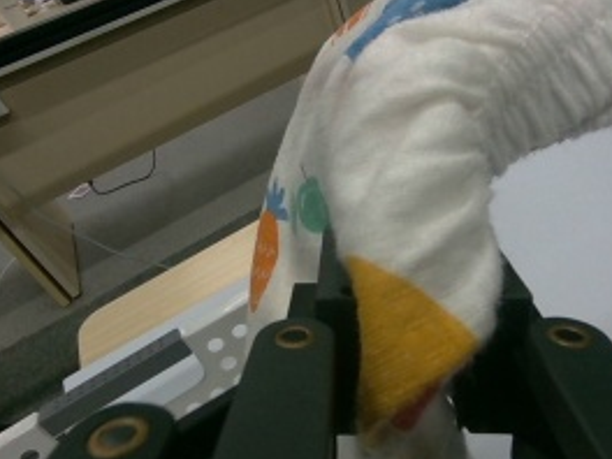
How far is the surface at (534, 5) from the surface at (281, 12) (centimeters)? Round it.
185 centimeters
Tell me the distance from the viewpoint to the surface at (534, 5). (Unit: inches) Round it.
3 inches
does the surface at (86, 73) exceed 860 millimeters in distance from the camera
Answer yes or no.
yes
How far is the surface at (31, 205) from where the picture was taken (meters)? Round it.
1.72 meters
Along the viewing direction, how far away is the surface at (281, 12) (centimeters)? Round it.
177 centimeters
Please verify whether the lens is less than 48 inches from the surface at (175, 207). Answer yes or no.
no
